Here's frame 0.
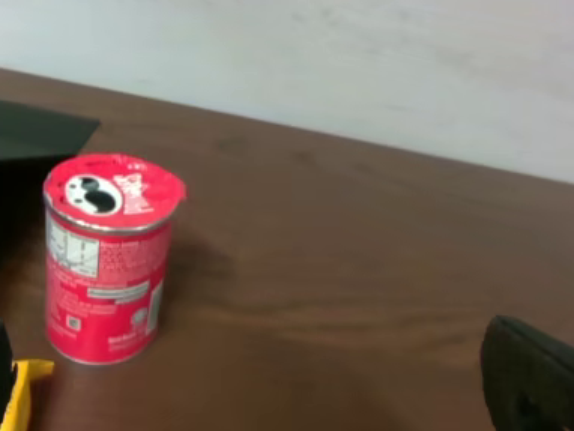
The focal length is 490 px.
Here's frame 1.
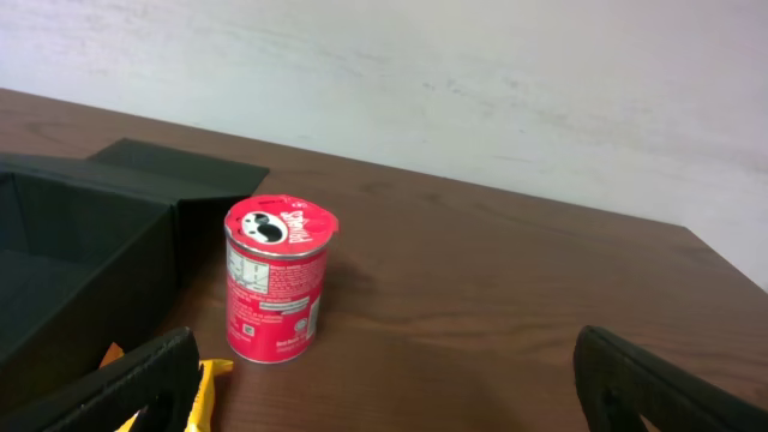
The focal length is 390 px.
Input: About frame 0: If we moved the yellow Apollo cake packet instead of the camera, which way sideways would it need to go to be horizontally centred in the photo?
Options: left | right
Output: right
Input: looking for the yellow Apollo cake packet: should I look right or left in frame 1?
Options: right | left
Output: left
